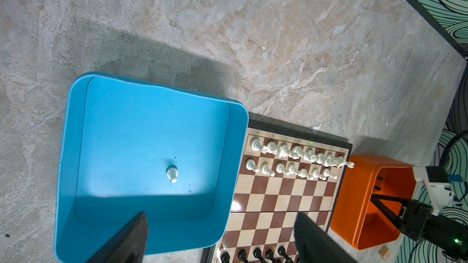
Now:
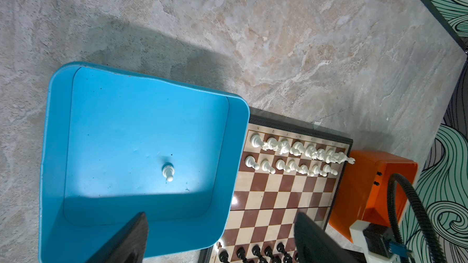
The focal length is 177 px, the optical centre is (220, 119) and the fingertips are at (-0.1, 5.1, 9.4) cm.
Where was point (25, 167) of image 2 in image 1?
[42, 168]
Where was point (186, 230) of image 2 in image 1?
[188, 230]
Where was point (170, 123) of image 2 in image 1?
[174, 127]
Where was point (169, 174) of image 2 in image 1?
[173, 176]
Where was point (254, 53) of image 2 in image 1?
[253, 62]
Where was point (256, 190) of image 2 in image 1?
[257, 192]
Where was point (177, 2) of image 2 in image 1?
[181, 16]
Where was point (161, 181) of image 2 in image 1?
[166, 182]
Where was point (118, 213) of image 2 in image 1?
[124, 213]
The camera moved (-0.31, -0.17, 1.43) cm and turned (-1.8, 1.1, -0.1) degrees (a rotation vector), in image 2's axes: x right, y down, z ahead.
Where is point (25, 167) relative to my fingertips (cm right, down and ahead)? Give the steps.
Match in image 1: (42, 168)
Lens distortion: small
Corrected for the turn = (42, 168) rotated by (1.8, -1.1, 0.1) degrees = (36, 163)
Parallax in x = 36 - 25 = 11 px
Pixels from centre = 36 - 220 = -184 px
Depth = (focal length * move right - pixels from centre * move ahead) / parallax = (177 * (-0.31) - (-184) * 1.43) / 11 = (-54.87 - (-263.12)) / 11 = 208.25 / 11 = 18.9 cm
Right of the camera ≈ -20.9 cm
Down from the camera ≈ 4.8 cm
From the fingertips = (right, down, depth) - fingertips = (-20.9, 4.8, 18.9) - (-0.1, 5.1, 9.4) = (-20.8, -0.3, 9.5) cm
Would the fingertips close on that exact spot? no
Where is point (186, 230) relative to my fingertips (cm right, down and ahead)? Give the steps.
Match in image 1: (188, 230)
Lens distortion: small
Corrected for the turn = (188, 230) rotated by (1.8, -1.1, 0.1) degrees = (185, 223)
Parallax in y = 223 - 230 = -7 px, too small to triangulate
Estimated depth ≈ 24.2 cm
Right of the camera ≈ -4.7 cm
Down from the camera ≈ 14.2 cm
From the fingertips = (right, down, depth) - fingertips = (-4.7, 14.2, 24.2) - (-0.1, 5.1, 9.4) = (-4.6, 9.1, 14.8) cm
Would the fingertips close on that exact spot? no
